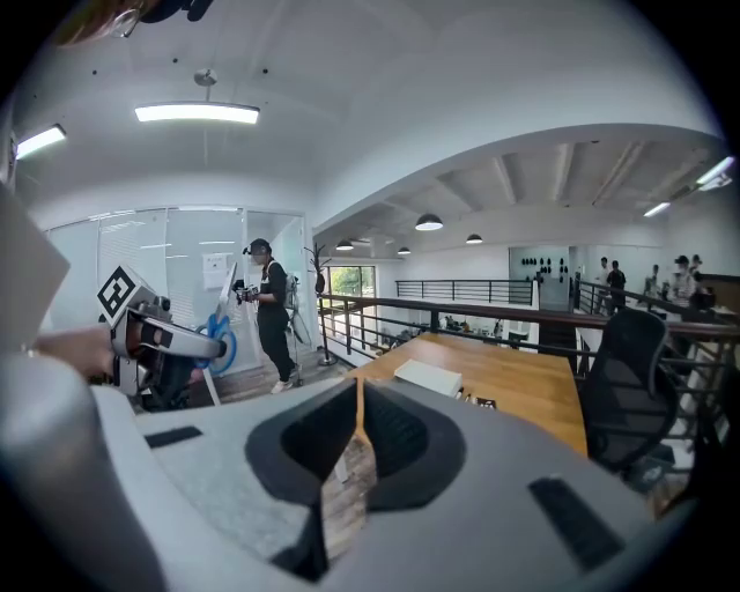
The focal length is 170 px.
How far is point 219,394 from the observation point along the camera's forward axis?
5.058ft

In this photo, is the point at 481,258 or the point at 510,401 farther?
the point at 481,258

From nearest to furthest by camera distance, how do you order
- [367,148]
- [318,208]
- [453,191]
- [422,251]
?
[367,148]
[318,208]
[453,191]
[422,251]

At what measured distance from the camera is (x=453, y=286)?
21.568ft

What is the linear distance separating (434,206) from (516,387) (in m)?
5.78

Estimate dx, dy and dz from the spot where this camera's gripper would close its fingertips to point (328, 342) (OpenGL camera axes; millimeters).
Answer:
(-585, -782, -2798)

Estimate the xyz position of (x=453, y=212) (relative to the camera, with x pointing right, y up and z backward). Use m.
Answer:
(3.139, 2.856, -5.344)

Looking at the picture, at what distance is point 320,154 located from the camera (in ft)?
8.24

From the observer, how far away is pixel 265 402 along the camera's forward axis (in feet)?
0.22

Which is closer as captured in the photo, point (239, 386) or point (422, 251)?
point (239, 386)

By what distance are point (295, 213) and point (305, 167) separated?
921mm

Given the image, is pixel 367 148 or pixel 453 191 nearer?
pixel 367 148

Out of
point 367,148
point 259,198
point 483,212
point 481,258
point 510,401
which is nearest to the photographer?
point 510,401

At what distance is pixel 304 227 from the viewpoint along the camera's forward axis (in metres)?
2.67

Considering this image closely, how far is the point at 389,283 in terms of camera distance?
768.3cm

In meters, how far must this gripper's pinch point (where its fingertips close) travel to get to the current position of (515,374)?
0.96

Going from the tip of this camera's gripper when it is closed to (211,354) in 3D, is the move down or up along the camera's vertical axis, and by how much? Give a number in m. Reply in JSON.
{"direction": "down", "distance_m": 0.021}

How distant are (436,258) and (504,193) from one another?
348.6cm

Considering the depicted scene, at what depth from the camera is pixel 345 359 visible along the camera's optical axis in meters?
2.42

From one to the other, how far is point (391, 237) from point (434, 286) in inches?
110.65

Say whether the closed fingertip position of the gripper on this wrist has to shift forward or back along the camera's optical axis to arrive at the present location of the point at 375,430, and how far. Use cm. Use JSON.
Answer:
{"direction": "back", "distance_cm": 2.1}

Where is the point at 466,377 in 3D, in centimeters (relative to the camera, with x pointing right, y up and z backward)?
(48.1, -38.9, -70.1)

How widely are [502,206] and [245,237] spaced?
279.10 inches

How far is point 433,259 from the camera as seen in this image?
692.1 centimetres

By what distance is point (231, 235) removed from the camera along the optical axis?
1996 mm

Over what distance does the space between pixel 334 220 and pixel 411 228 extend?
5.06 meters

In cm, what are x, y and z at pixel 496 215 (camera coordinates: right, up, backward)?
(455.9, 269.7, -483.0)
